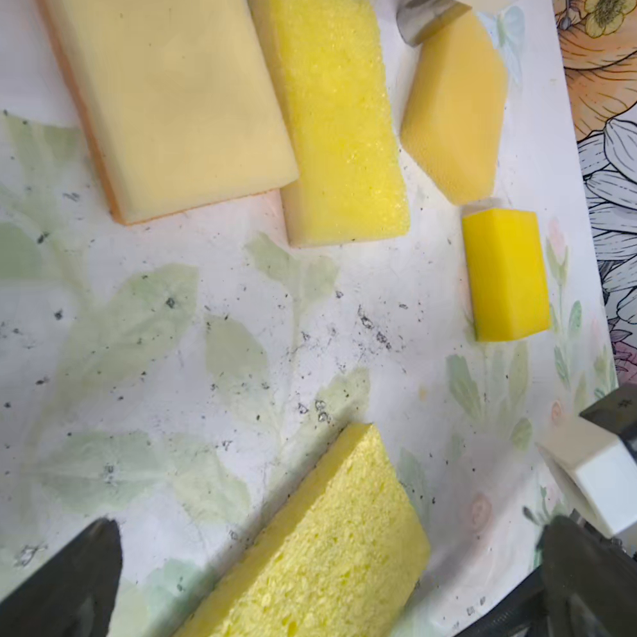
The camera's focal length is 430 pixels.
If I exchange the positions of the pale yellow sponge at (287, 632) and the small yellow block at (509, 290), which way does the small yellow block at (509, 290) travel in this photo, left or right?

Left

If this photo were converted to a disparity image with closer points shown lighter, which would be lighter, the pale yellow sponge or the small yellow block at (509, 290)?

The pale yellow sponge

If the items were numbered upward starting from the bottom of the picture, which of the small yellow block at (509, 290) or the pale yellow sponge gets the smaller number?

The pale yellow sponge

If the robot must leave behind whichever item appears nearer the top of the photo, which of the pale yellow sponge or the small yellow block at (509, 290) does it take?

The pale yellow sponge

If I tell a helper to swap the small yellow block at (509, 290) with the pale yellow sponge, in which direction would they carry the pale yellow sponge across the image, left or right?

Right

